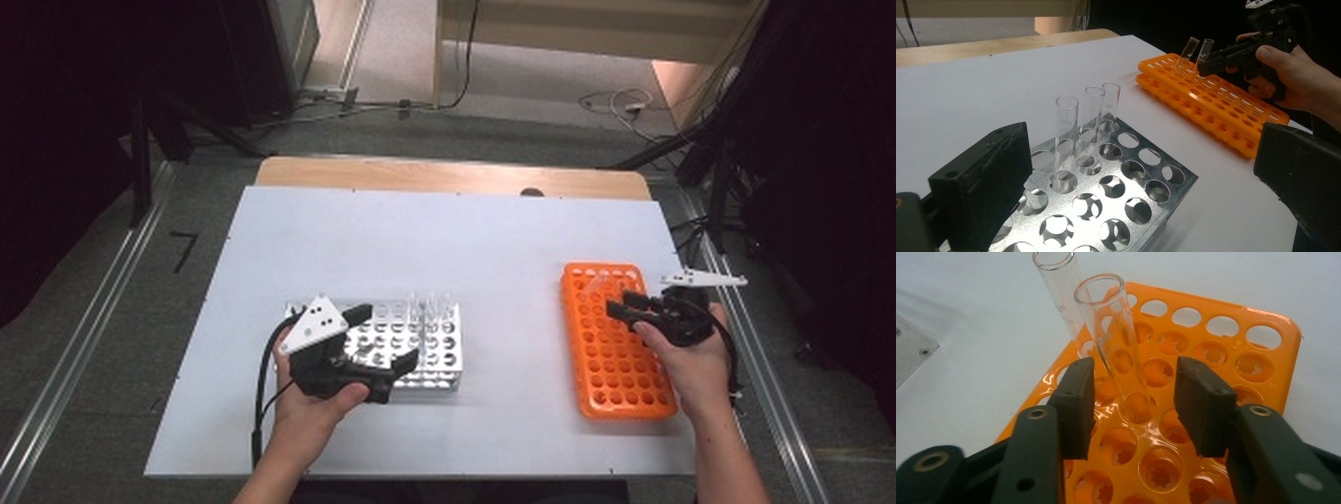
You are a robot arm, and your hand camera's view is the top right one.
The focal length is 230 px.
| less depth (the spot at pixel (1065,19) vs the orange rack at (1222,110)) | The orange rack at (1222,110). |
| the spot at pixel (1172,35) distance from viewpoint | 121.2cm. |
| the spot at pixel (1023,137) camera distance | 8.1cm. |
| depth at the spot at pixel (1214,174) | 29.8cm. |
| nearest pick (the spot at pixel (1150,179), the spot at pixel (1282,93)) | The spot at pixel (1150,179). |
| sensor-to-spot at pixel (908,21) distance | 114.5cm. |
